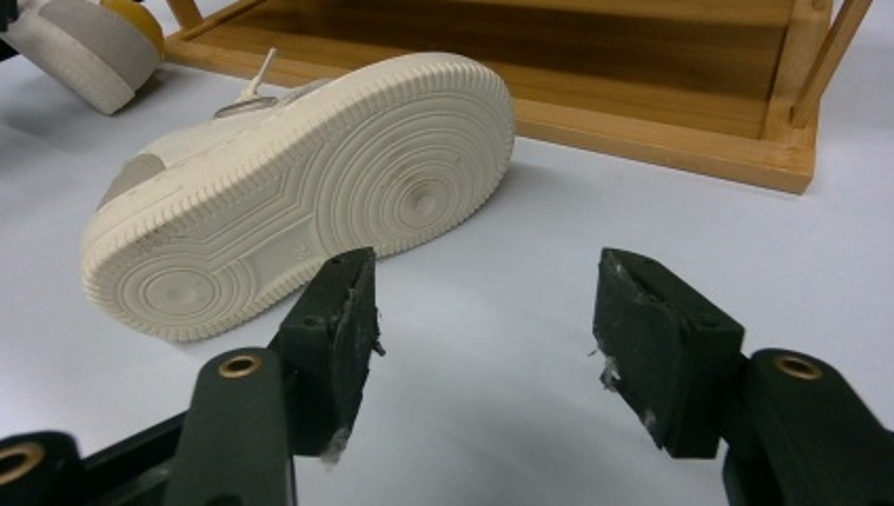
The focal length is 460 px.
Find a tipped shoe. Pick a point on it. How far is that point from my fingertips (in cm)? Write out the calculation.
Where the fingertips would meet: at (482, 279), depth ≈ 11.2 cm
Tipped shoe: at (306, 190), depth ≈ 15.6 cm
Forward = object depth - fingertip depth = 15.6 - 11.2 = 4.4 cm
Right of the fingertips ≈ -5.6 cm
Down from the fingertips ≈ -2.8 cm
Straight-line distance = √(forward² + right² + down²) = √(4.4² + (-5.6)² + (-2.8)²) = 7.7 cm
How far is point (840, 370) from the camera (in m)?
0.139
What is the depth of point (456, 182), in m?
0.186
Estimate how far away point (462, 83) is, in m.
0.160
